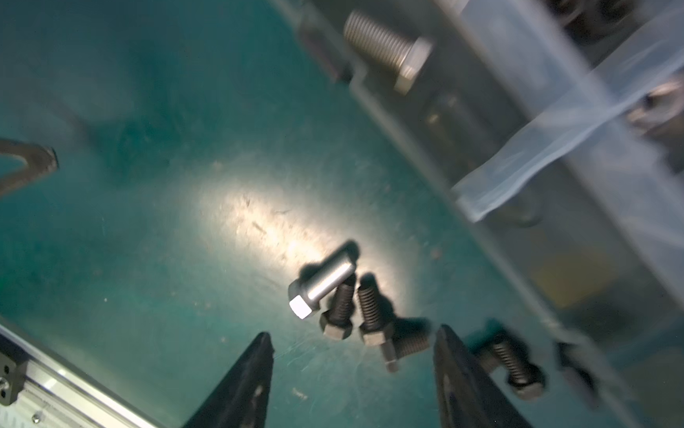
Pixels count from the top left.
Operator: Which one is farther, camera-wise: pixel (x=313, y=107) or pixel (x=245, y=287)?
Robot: pixel (x=245, y=287)
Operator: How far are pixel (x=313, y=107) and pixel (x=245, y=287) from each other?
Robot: 137mm
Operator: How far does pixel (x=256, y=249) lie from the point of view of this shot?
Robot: 199mm
